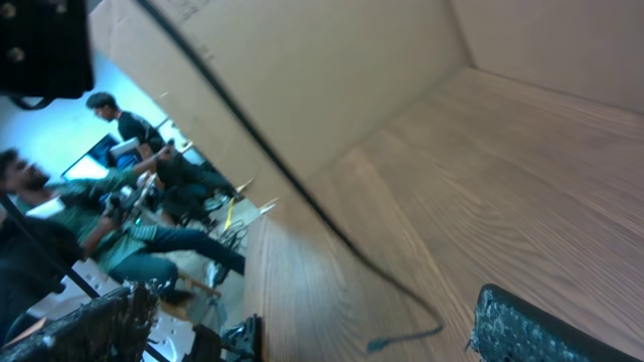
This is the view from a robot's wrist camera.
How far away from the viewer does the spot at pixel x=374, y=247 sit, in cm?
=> 63.2 cm
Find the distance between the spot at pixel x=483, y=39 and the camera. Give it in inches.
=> 30.3 in
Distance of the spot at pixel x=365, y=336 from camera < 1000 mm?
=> yes
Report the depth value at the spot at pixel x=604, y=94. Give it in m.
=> 0.533 m
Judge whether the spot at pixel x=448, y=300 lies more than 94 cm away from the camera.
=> no
